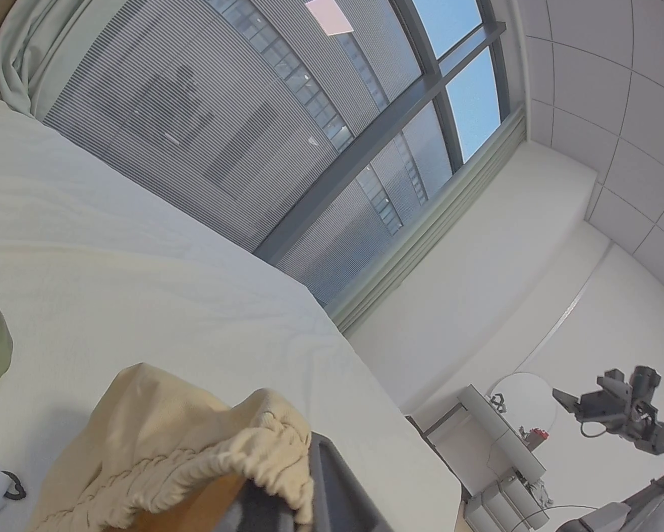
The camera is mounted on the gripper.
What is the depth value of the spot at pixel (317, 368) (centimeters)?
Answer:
77.2 centimeters
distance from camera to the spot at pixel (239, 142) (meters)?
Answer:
1.158 meters
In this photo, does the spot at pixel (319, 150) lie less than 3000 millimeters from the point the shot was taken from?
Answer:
Yes
